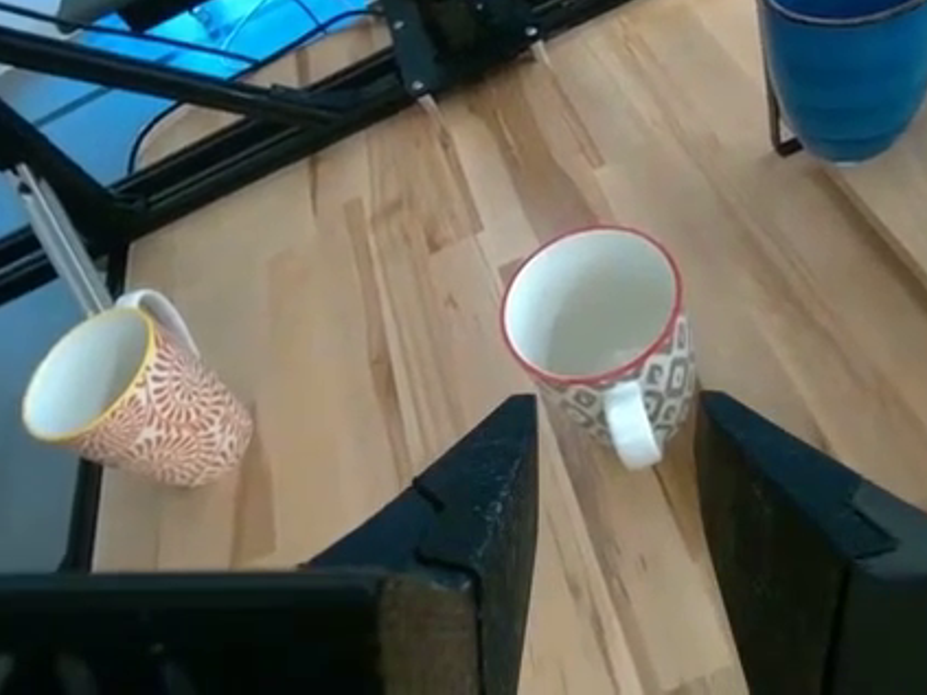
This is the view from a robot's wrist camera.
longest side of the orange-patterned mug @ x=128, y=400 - 0.12m
